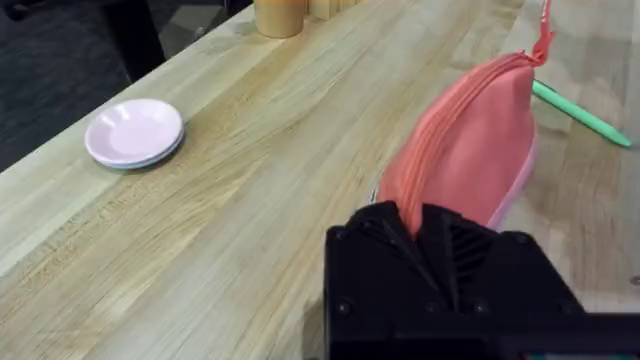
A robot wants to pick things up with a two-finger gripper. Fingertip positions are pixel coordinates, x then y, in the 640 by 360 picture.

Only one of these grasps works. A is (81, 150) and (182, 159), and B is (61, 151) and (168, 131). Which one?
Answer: A

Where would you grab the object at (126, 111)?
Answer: [[87, 161], [189, 123]]

